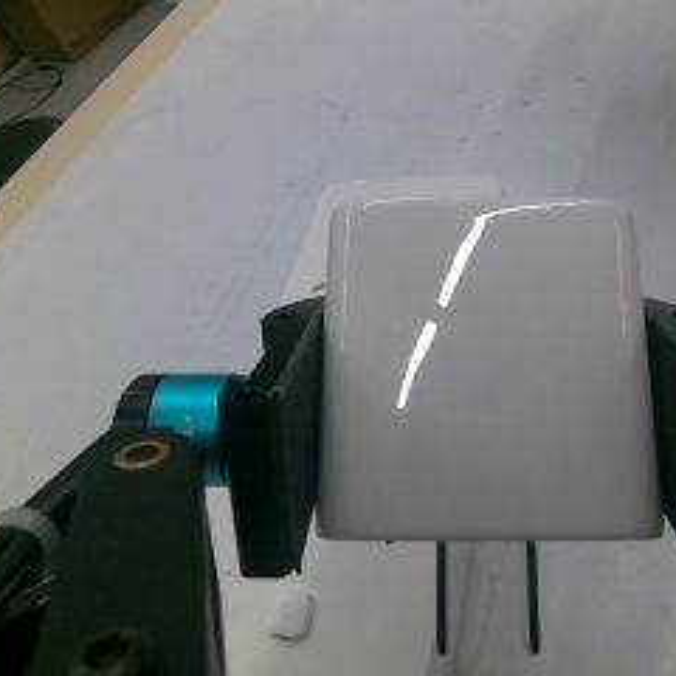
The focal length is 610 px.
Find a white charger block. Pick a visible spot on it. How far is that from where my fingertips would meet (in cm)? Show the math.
Where the fingertips would meet: at (477, 348), depth ≈ 11.2 cm
White charger block: at (491, 426), depth ≈ 9.1 cm
Forward = object depth - fingertip depth = 9.1 - 11.2 = -2.1 cm
Right of the fingertips ≈ 0.0 cm
Down from the fingertips ≈ 1.1 cm
Distance = sqrt(forward^2 + right^2 + down^2) = sqrt((-2.1)^2 + 0.0^2 + 1.1^2) = 2.4 cm
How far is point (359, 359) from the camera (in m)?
0.094
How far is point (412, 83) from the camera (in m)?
0.378
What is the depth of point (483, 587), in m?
0.200
